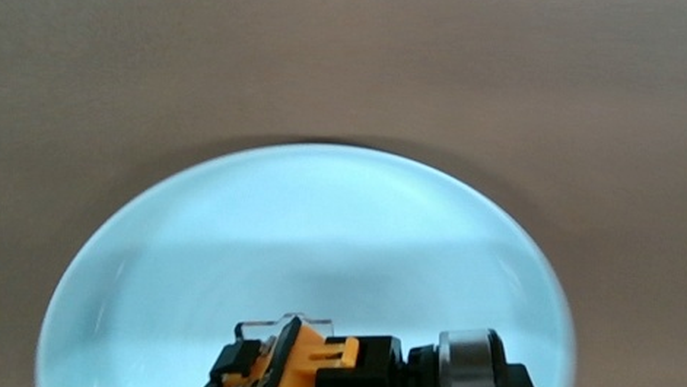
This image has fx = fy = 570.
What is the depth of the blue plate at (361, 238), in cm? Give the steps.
Physical size: about 16.9 cm
Opposite edges: (43, 322), (550, 269)
Size in pixels = sqrt((550 - 43)^2 + (322 - 269)^2) = 510 px
Distance = focal length * physical size / size in pixels = 570 * 16.9 / 510 = 18.9 cm
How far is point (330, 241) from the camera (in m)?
0.201
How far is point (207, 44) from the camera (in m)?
0.175
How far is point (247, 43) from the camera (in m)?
0.176
